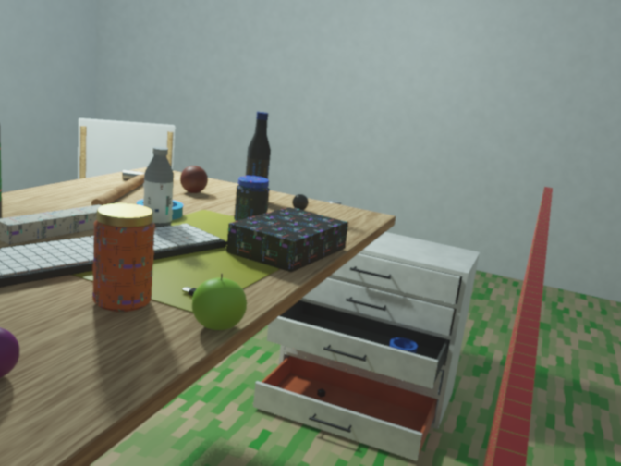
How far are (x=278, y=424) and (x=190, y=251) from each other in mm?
1171

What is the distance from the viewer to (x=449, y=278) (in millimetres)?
2032

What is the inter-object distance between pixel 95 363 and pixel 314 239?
511 mm

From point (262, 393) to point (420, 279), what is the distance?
2.232ft

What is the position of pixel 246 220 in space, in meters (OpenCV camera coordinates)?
(-0.124, -0.024, 1.175)

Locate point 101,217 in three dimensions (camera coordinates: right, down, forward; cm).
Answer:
(-28.1, -2.1, 82.8)

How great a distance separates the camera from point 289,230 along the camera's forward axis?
114.0 centimetres

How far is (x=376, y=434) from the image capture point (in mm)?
1995

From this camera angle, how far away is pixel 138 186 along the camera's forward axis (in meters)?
1.59

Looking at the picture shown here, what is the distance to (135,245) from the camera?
0.83 m

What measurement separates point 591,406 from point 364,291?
1128 millimetres

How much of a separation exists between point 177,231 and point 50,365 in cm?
51.5

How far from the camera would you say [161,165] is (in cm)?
122.3

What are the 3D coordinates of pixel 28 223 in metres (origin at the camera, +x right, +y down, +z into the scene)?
(-0.501, -0.017, 1.097)

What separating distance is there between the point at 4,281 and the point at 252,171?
2.478 ft

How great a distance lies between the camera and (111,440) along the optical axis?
614 mm

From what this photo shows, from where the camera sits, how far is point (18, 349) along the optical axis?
0.67 meters

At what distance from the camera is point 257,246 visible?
3.672ft
